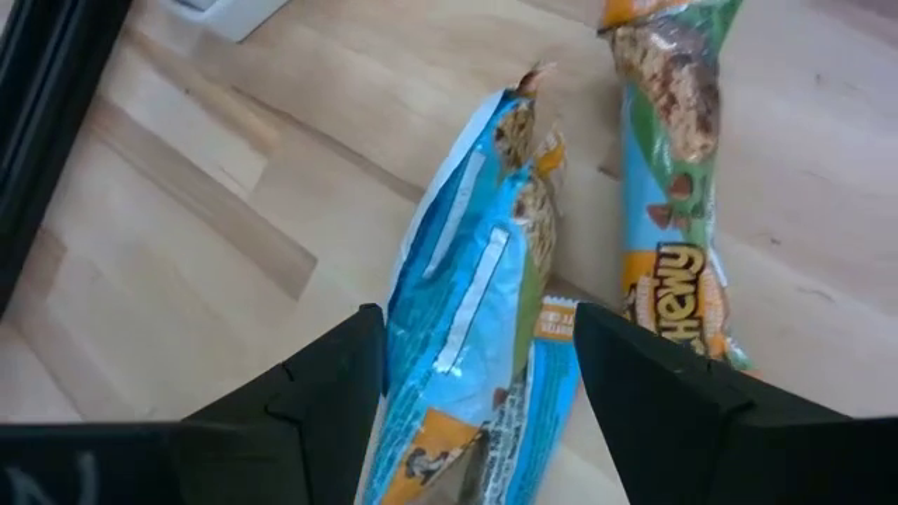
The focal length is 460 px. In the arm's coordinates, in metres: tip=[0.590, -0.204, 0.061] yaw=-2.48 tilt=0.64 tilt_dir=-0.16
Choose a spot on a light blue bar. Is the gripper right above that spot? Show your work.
Light blue bar: pixel (470, 357)
Where the gripper would land: (524, 320)
Offset right in the picture ~ -0.014 m
Offset up in the picture ~ -0.011 m
Picture right, in the arm's axes = (cos(yaw), sin(yaw)) = (cos(-2.48), sin(-2.48)) = (-0.789, -0.614)
Picture up, in the arm's axes = (-sin(yaw), cos(yaw)) = (0.614, -0.789)
Move = offset right * picture right + offset up * picture up = -0.014 * (-0.789, -0.614) + (-0.011) * (0.614, -0.789) = (0.004, 0.017) m
New position = tip + move = (0.590, -0.204) + (0.004, 0.017) = (0.594, -0.187) m
Length of the move = sqrt(0.004**2 + 0.017**2) = 0.017 m
Lined up (within 0.02 m)? 0.017 < 0.02, so yes
